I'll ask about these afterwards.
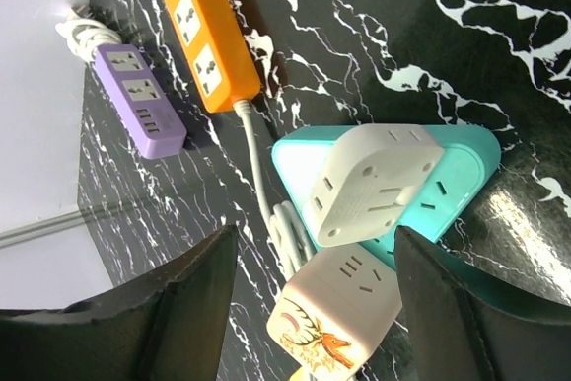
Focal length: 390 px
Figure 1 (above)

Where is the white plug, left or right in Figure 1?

Right

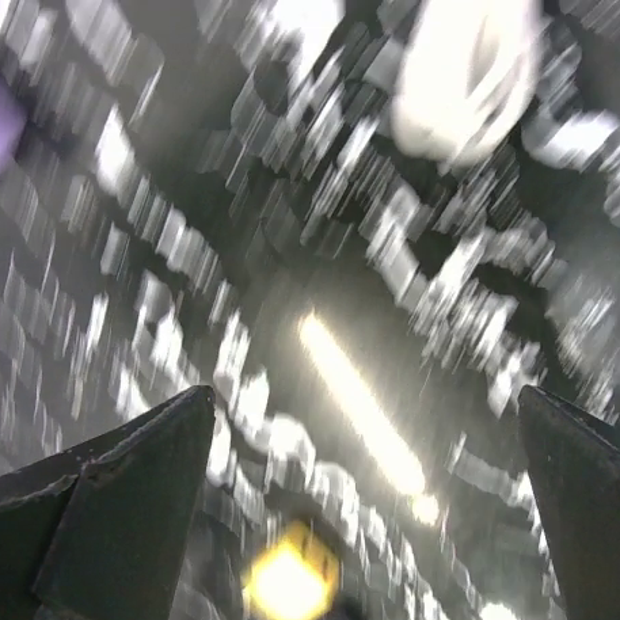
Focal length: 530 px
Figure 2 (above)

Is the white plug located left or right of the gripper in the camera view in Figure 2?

Right

